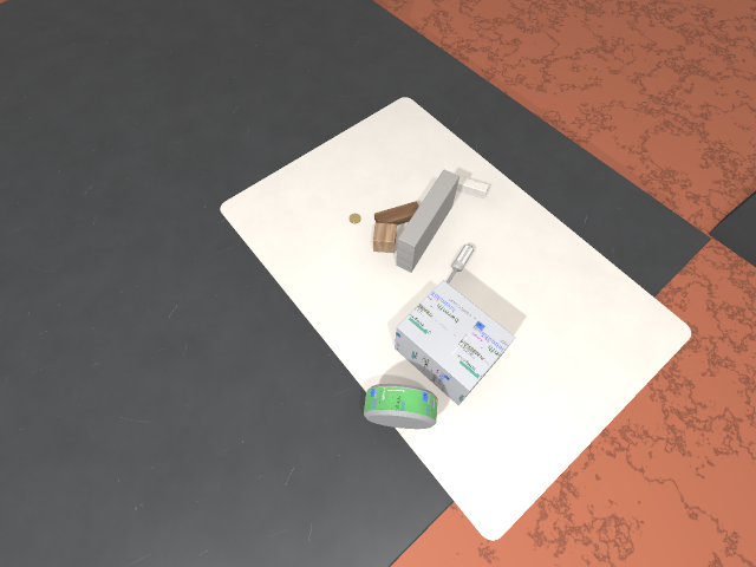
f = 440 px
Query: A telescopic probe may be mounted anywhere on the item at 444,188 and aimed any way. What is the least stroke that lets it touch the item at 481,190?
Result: Around 1.2 inches
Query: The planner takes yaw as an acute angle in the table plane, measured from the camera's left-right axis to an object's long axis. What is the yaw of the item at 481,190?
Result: Around 22 deg
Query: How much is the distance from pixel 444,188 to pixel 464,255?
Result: Around 4.0 inches
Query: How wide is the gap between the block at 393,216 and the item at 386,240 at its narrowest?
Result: Around 0.3 inches
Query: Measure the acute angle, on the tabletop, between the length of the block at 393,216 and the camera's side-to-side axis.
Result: Around 20 deg
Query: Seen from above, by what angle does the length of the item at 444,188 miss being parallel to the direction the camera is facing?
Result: Around 31 deg
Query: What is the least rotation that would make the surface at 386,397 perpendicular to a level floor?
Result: Around 65 deg
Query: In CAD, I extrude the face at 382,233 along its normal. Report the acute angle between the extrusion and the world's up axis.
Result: Around 0 deg
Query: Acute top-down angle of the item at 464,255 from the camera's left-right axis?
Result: Around 58 deg
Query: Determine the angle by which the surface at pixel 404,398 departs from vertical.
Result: Around 87 deg
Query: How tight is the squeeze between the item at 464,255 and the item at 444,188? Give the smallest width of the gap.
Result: Around 1.8 inches
